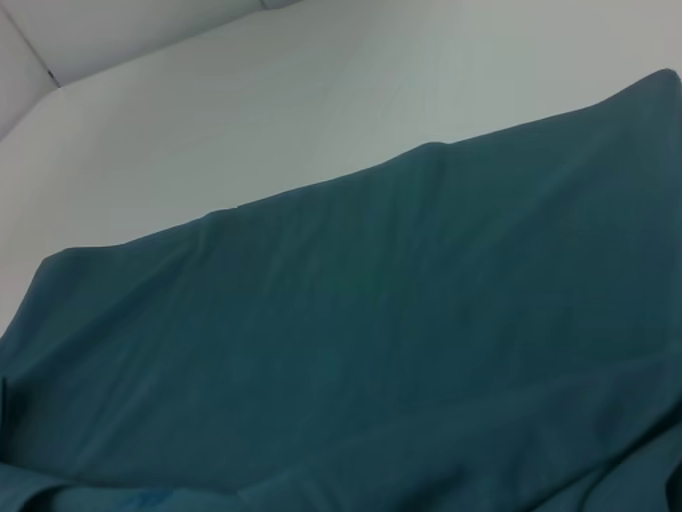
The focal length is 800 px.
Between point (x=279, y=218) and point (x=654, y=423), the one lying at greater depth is point (x=279, y=218).
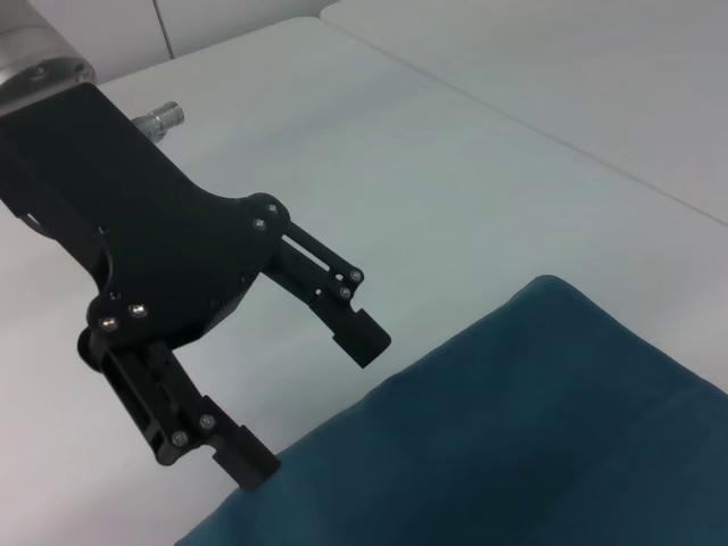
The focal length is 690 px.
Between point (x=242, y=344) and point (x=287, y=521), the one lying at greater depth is point (x=242, y=344).
